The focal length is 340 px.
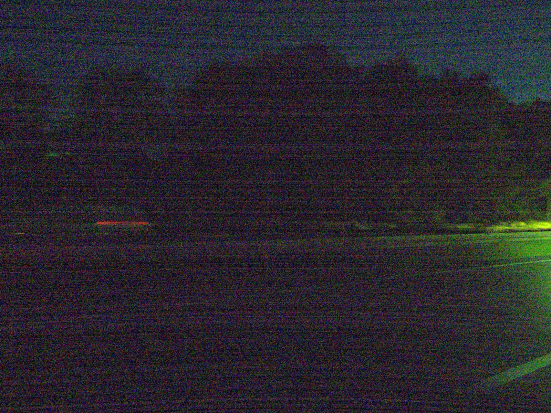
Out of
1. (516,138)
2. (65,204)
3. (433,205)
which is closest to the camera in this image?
(65,204)

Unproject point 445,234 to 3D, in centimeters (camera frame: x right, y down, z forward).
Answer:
(589, 95, 1139)

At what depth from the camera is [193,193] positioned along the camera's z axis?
116 ft

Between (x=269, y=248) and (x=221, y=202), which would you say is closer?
(x=269, y=248)

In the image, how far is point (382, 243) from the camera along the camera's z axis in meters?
8.60

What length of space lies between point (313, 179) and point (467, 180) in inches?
778

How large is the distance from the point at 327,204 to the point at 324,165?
13.2 ft

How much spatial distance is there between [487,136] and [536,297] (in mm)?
35594

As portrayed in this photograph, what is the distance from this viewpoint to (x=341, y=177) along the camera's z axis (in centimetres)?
3281

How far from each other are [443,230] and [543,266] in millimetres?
3374

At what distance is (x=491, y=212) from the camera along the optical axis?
4428 cm

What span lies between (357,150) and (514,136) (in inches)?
1139

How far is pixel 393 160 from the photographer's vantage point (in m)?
32.4

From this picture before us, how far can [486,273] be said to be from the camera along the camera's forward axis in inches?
311

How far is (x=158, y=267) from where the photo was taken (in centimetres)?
626

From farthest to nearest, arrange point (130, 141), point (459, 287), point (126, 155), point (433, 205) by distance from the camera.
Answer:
point (130, 141)
point (126, 155)
point (433, 205)
point (459, 287)

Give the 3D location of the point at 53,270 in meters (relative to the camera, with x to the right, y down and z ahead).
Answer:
(-3.40, 0.95, 5.44)

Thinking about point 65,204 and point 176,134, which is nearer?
point 65,204

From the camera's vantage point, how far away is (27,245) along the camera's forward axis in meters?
5.32

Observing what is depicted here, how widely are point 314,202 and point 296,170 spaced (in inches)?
151

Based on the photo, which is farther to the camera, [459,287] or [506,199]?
[506,199]

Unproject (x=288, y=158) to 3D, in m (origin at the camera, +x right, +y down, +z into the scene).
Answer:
(1.48, -5.00, 36.42)

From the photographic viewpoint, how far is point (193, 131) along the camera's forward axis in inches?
2186
